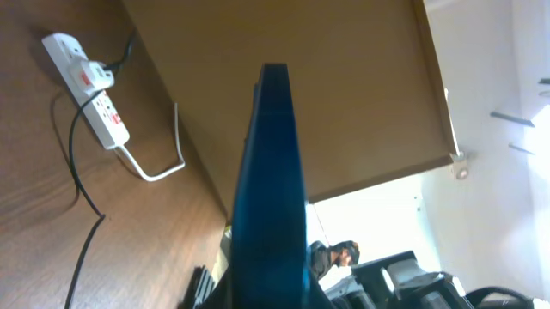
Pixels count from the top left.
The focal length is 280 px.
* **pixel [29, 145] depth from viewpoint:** 0.367m
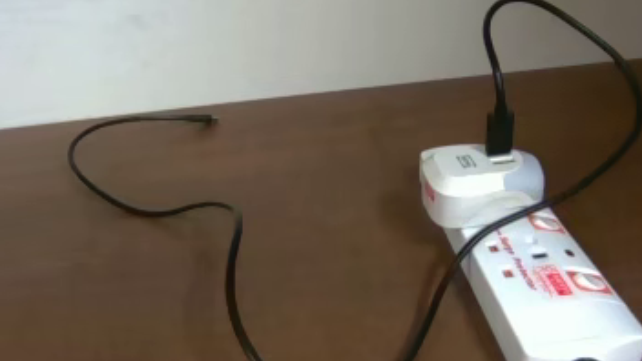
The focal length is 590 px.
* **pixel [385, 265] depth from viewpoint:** 0.385m
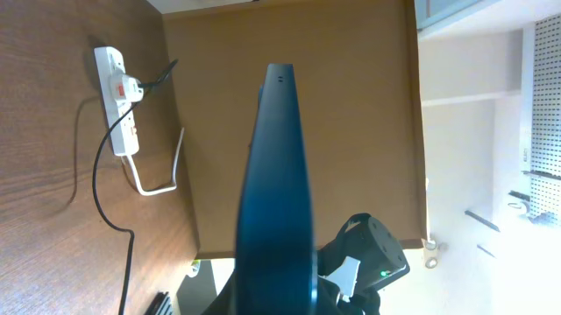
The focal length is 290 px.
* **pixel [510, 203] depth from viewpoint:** 2.218m
